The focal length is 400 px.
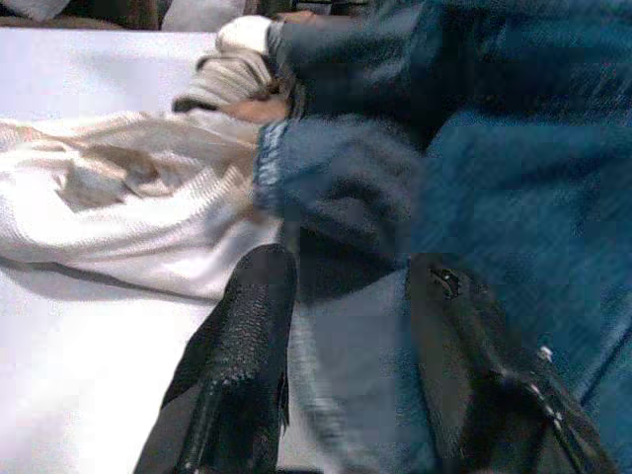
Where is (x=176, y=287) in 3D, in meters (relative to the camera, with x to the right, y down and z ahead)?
(-0.070, 0.024, 0.198)

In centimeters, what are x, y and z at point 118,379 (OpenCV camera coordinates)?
(-7.7, 5.4, 15.5)

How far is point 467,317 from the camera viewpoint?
0.227 ft

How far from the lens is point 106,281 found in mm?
192

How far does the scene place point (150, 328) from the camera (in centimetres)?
17.6

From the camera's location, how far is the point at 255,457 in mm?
64

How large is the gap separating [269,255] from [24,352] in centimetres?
13.3

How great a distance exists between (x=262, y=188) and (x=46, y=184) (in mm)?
135

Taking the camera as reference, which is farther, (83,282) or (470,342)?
(83,282)

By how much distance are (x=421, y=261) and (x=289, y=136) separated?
0.106 m

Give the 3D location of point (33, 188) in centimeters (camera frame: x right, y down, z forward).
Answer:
(-15.4, -2.8, 21.5)

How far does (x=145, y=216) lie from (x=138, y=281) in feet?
0.108

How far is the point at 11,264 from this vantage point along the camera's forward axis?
0.639ft

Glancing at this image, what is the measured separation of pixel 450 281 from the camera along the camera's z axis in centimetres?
8.0

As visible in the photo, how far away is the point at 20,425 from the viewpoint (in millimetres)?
136

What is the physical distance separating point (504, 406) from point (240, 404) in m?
0.040

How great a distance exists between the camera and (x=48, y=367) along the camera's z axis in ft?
0.508

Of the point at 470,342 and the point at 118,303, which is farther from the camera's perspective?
the point at 118,303

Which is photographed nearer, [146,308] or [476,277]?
[476,277]

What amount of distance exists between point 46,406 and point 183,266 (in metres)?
0.082

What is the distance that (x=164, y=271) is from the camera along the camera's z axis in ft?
0.661
